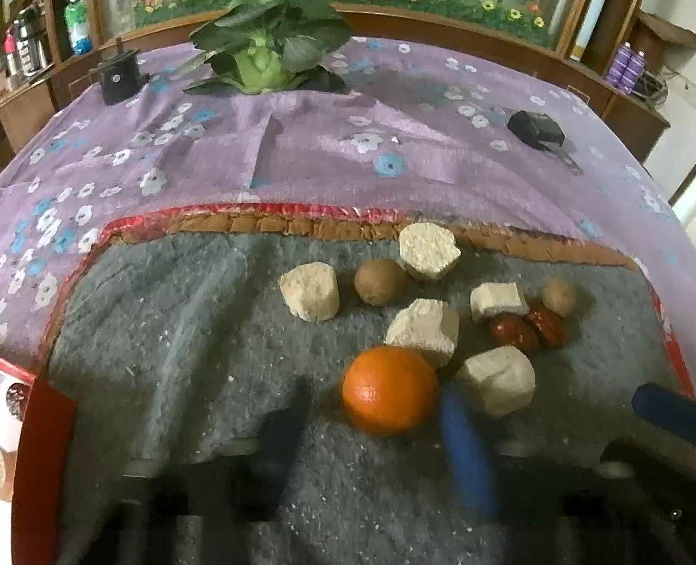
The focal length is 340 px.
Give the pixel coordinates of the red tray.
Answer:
(48, 473)

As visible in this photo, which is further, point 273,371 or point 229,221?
point 229,221

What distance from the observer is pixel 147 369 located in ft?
0.42

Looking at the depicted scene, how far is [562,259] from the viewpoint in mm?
177

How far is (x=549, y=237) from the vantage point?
0.613 feet

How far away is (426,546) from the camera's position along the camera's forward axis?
9.4 centimetres

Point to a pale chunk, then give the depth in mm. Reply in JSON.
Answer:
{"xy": [424, 329], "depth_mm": 122}

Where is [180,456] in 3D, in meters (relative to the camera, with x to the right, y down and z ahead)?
(-0.068, 0.066, 0.107)

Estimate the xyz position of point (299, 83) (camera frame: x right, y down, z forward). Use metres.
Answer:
(-0.052, -0.200, 0.293)

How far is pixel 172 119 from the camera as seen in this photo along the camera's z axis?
26.9cm

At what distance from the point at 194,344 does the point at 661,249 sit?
1.246 feet

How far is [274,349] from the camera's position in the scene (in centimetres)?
13.9

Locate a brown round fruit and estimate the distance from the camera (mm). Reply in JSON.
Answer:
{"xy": [380, 281], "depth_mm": 142}

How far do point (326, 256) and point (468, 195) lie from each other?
0.10 metres

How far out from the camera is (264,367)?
0.442 feet

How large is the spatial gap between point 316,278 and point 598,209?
26.1 cm

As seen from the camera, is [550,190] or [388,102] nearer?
[550,190]

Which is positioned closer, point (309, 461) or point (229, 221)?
point (309, 461)

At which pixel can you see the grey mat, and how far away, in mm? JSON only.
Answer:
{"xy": [174, 331], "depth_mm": 137}

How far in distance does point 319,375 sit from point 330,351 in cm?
1.2

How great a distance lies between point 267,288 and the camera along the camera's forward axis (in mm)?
156
